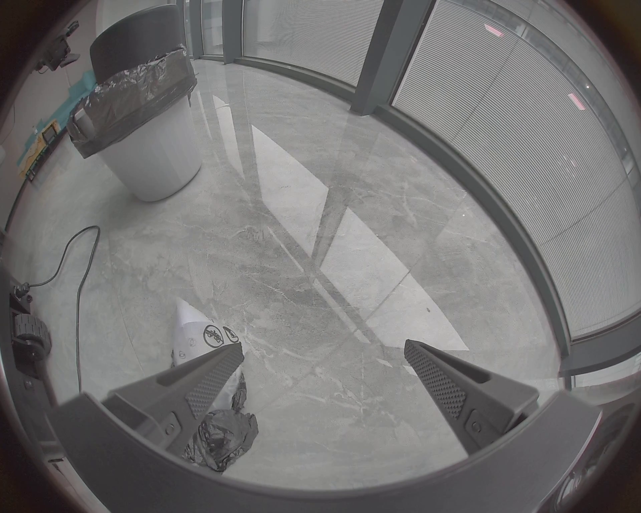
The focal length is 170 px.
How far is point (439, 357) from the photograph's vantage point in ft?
0.212
